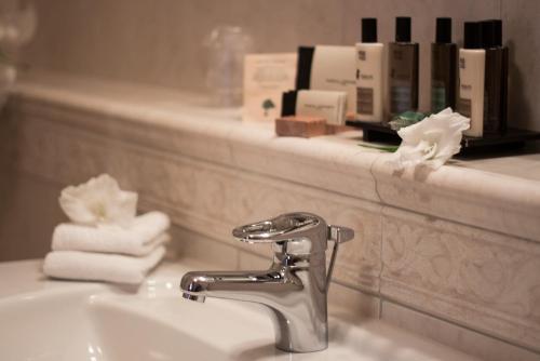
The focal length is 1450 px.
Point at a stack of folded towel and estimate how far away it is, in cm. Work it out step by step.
Position in the image: (106, 236)
Edge pixels: (53, 236), (170, 236)
Span in the image = 170 − 53 = 117 px
Physical span ≈ 13.5 cm
Distance = focal length × physical span / span in the image = 1450 × 13.5 / 117 = 167.3 cm
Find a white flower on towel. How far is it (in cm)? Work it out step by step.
Position in the image: (98, 202)
Edge pixels: (59, 200), (136, 204)
Span in the image = √((136 − 59)² + (204 − 200)²) = 77 px
Physical span ≈ 9.0 cm
Distance = focal length × physical span / span in the image = 1450 × 9.0 / 77 = 169.5 cm
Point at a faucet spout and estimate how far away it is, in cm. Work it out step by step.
Position in the image: (282, 278)
Edge pixels: (185, 297), (351, 237)
Span in the image = √((351 − 185)² + (297 − 237)²) = 177 px
Physical span ≈ 17.9 cm
Distance = focal length × physical span / span in the image = 1450 × 17.9 / 177 = 146.6 cm
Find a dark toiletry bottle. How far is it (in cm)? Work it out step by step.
Position in the image: (495, 78)
Edge pixels: (494, 19), (496, 133)
Span in the image = √((496 − 494)² + (133 − 19)²) = 114 px
Physical span ≈ 11.7 cm
Distance = focal length × physical span / span in the image = 1450 × 11.7 / 114 = 148.8 cm
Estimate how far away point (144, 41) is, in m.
2.180
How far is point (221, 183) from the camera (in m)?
1.709
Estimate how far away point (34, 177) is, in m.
2.131
